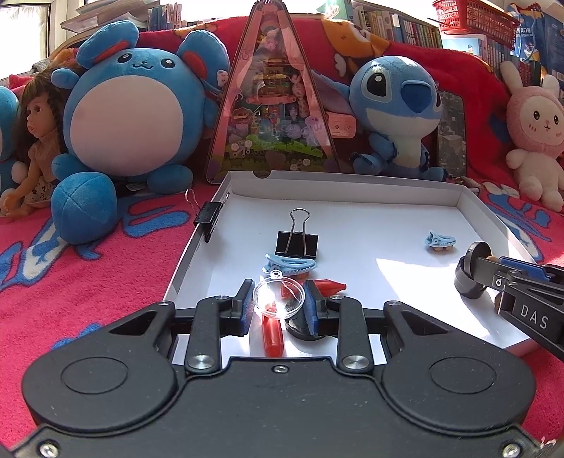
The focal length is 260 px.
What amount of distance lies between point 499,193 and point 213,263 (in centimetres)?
46.7

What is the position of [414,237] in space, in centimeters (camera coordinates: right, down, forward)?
(13.4, 1.6, 23.9)

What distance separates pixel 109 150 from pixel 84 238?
0.363 feet

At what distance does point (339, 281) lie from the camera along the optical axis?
193mm

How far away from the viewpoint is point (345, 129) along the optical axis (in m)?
0.338

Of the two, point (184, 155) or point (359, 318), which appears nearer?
point (359, 318)

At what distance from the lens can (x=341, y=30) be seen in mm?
331

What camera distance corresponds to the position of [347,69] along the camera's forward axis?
14.19 inches

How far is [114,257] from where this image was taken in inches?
8.04

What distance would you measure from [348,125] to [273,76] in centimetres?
12.1

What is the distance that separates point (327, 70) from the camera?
0.362 m

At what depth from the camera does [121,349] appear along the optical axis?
0.186ft

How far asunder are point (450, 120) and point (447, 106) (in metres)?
0.027

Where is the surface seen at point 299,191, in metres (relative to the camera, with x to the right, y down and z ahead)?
(0.022, -0.034, 0.291)

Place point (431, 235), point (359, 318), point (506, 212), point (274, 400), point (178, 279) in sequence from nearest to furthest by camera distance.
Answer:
1. point (274, 400)
2. point (359, 318)
3. point (178, 279)
4. point (431, 235)
5. point (506, 212)

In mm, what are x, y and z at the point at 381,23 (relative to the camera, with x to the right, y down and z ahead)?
(193, -378, 369)

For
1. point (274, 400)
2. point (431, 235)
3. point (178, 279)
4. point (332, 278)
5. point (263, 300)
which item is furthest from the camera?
point (431, 235)

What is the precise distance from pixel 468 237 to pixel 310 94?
0.807 feet

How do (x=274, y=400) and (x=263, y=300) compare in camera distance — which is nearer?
(x=274, y=400)

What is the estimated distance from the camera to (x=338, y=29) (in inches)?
13.09

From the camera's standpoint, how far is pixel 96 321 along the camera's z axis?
14.6 centimetres

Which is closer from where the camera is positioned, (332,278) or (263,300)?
(263,300)

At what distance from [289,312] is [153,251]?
0.443 feet
